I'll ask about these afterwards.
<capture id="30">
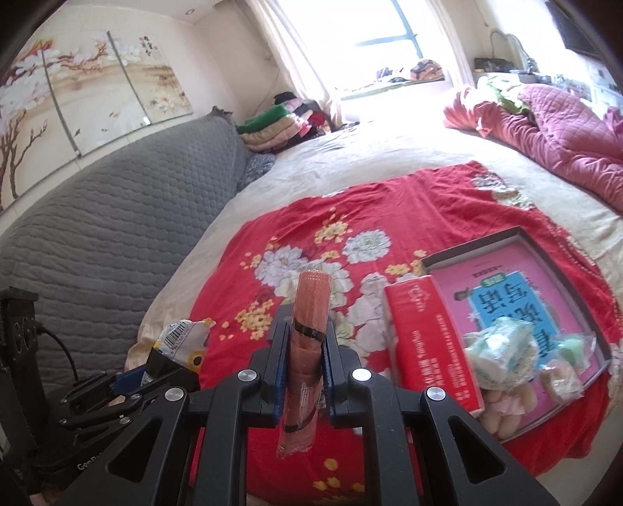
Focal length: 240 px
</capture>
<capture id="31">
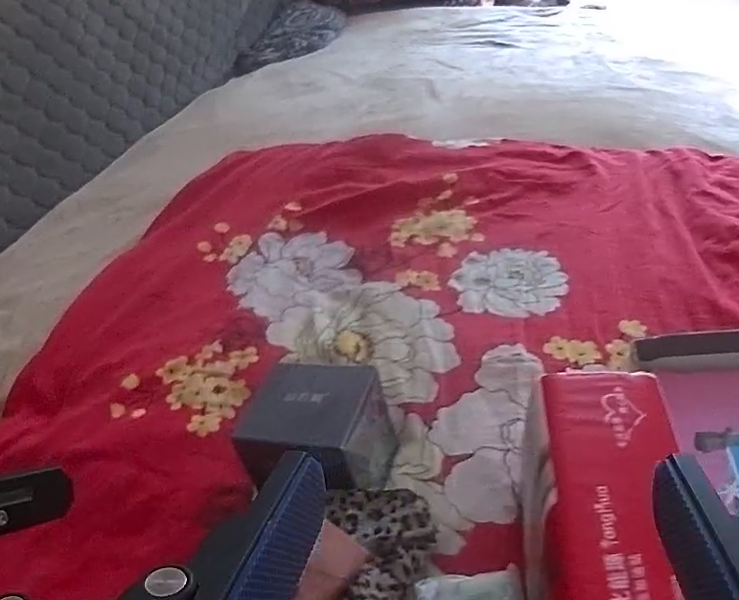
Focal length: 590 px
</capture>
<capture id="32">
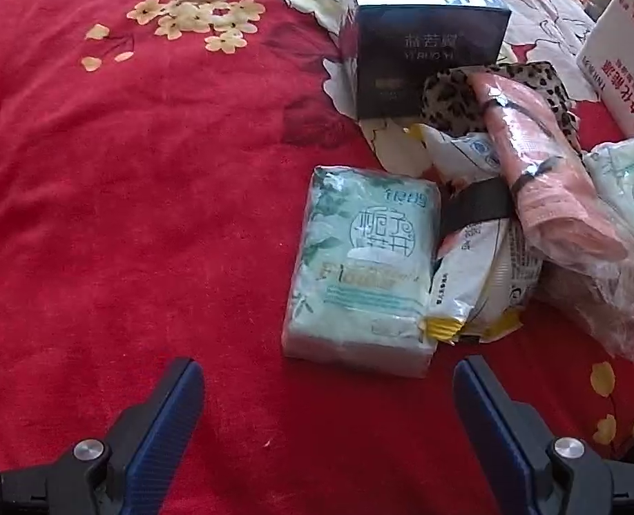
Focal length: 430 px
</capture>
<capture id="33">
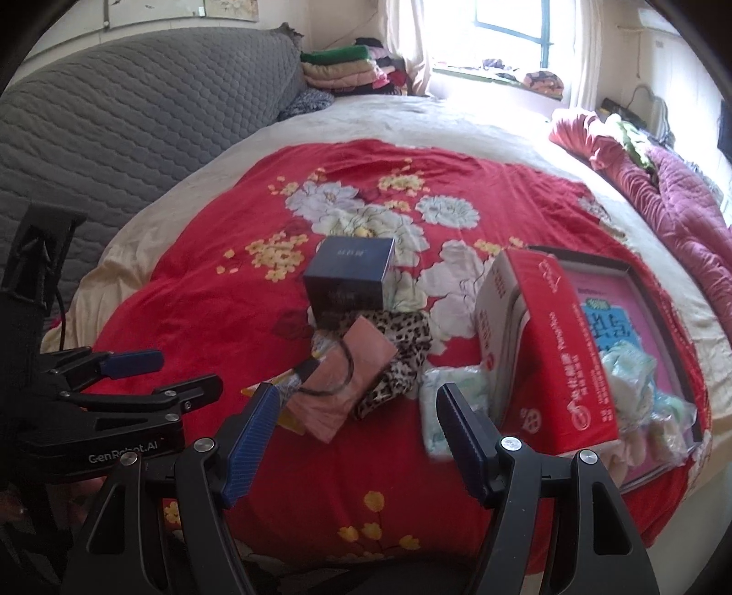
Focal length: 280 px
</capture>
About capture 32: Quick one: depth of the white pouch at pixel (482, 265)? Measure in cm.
13.8 cm

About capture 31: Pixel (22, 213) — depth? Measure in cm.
78.0 cm

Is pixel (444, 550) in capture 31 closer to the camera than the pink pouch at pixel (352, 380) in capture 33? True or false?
False

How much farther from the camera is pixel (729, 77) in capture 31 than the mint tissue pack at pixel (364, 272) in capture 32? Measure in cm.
82.4 cm

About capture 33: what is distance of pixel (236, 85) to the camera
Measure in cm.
76.5 cm

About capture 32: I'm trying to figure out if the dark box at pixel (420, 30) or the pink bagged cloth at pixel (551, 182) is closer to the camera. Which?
The pink bagged cloth

